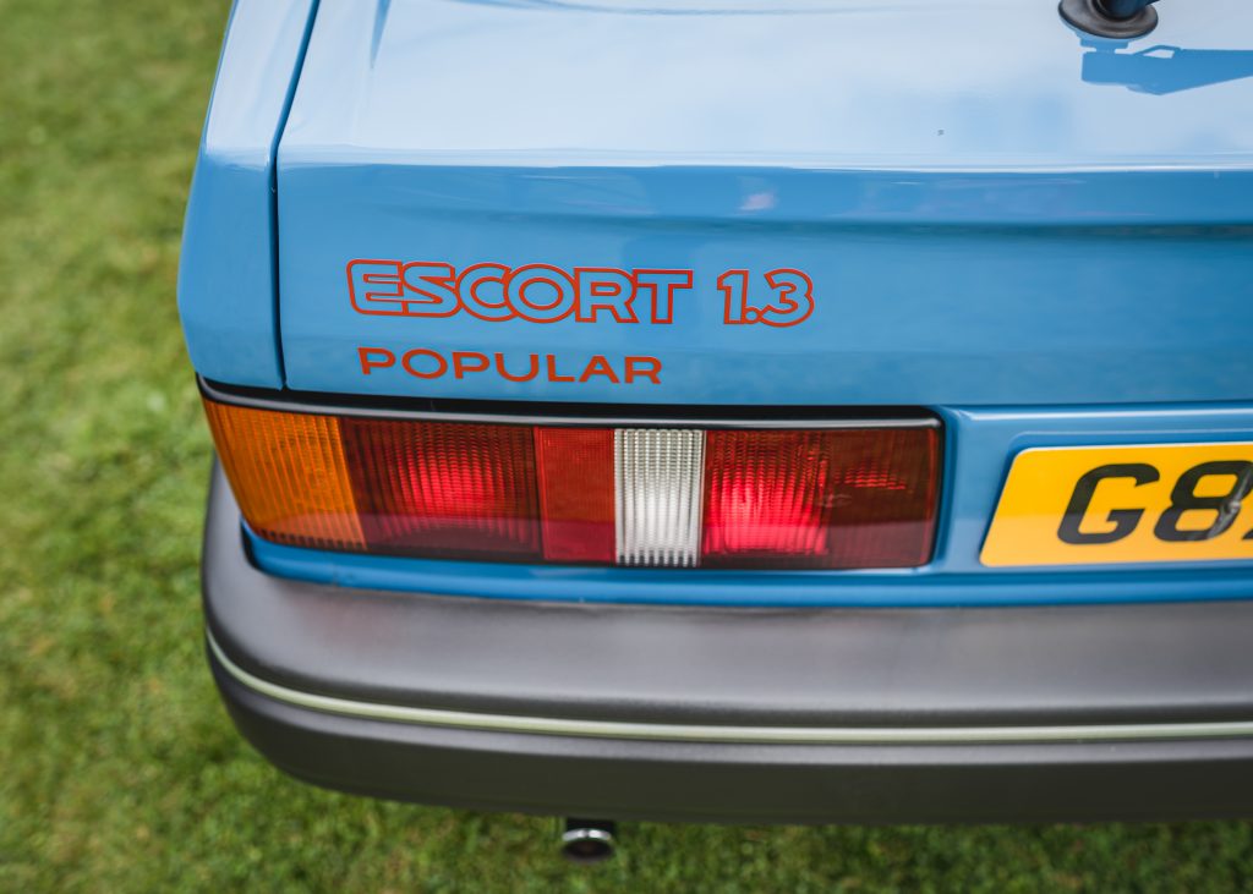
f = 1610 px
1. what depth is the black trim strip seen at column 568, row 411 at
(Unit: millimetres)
976 millimetres or so.
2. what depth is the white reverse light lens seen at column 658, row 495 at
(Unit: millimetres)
1009 millimetres or so.
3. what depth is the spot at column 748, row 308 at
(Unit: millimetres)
925 millimetres or so.
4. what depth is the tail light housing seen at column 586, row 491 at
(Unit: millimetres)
1010 millimetres or so.
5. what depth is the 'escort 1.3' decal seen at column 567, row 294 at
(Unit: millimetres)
923 millimetres or so.
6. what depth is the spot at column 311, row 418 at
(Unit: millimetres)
981 millimetres or so.
